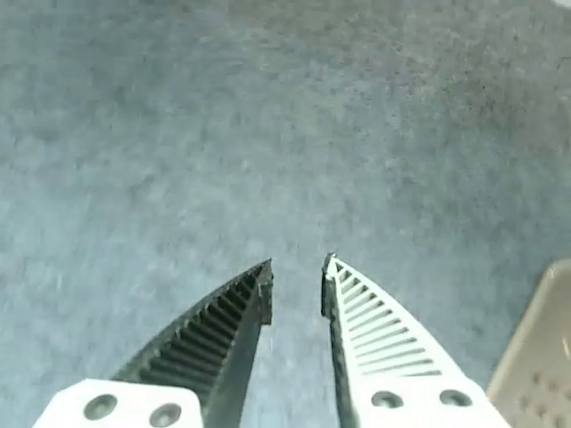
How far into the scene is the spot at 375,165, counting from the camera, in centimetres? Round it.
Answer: roughly 28 cm
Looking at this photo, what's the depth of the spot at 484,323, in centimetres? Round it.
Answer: roughly 27 cm
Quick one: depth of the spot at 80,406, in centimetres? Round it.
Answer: roughly 7 cm
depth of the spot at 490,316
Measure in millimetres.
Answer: roughly 271 mm
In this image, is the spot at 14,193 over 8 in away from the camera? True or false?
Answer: true
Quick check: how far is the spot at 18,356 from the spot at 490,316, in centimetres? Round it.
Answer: roughly 32 cm
